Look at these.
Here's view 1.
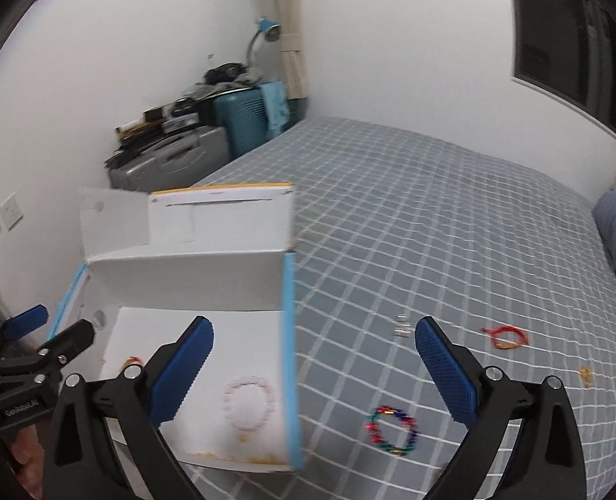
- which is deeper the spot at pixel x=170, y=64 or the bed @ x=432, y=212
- the spot at pixel x=170, y=64
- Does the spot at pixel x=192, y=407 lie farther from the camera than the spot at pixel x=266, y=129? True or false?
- false
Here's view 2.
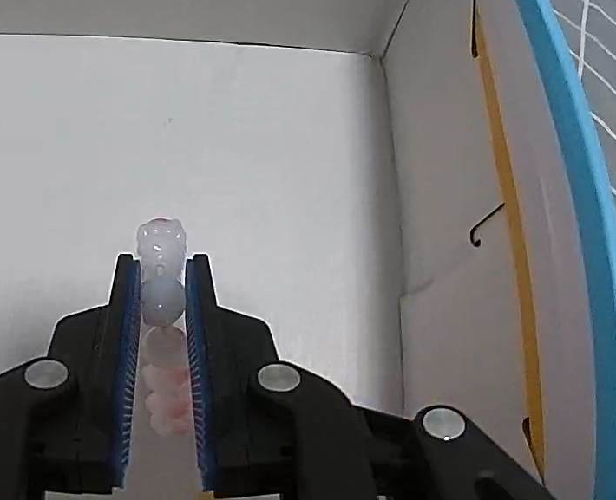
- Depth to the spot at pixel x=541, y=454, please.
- 11.1 cm
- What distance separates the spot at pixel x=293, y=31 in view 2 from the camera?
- 22.4 cm
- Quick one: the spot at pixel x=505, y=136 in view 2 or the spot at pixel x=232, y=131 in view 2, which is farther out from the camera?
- the spot at pixel x=232, y=131 in view 2
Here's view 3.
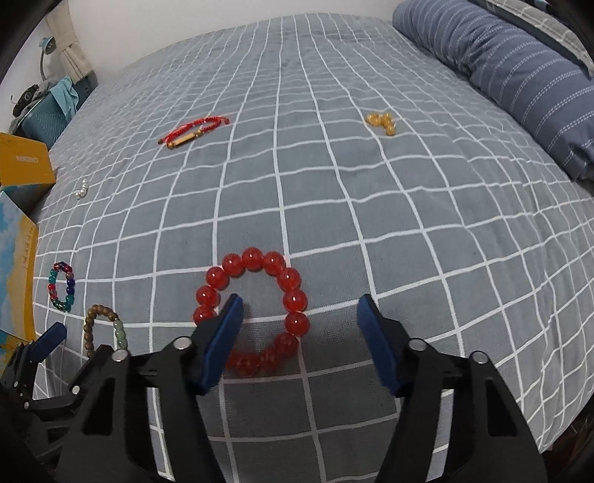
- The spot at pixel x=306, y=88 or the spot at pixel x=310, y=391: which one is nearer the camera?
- the spot at pixel x=310, y=391
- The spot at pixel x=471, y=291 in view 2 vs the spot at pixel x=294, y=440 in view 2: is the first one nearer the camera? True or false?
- false
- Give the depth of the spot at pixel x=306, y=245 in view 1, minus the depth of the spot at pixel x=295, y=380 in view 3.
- 38.8 cm
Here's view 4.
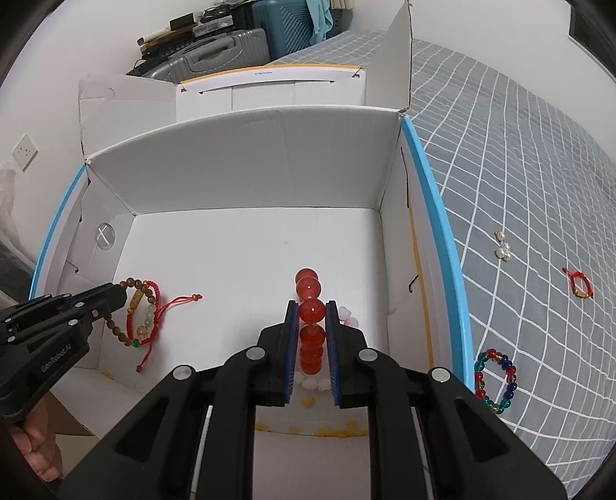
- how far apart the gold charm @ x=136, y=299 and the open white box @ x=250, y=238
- 14.7 cm
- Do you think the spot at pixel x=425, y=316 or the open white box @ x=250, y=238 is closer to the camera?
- the spot at pixel x=425, y=316
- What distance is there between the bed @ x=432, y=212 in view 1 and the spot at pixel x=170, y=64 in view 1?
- 113.5 cm
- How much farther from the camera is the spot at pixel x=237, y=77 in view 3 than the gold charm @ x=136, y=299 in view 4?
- 15.9 cm
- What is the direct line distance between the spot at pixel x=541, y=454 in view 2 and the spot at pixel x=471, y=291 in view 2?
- 5.7 cm
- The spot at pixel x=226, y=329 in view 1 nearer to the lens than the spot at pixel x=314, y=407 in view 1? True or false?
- false
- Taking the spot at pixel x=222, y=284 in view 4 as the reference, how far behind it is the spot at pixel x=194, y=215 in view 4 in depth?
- 4.1 cm
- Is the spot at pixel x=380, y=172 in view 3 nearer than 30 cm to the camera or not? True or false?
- true
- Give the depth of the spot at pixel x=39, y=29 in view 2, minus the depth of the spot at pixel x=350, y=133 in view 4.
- 4.1 cm
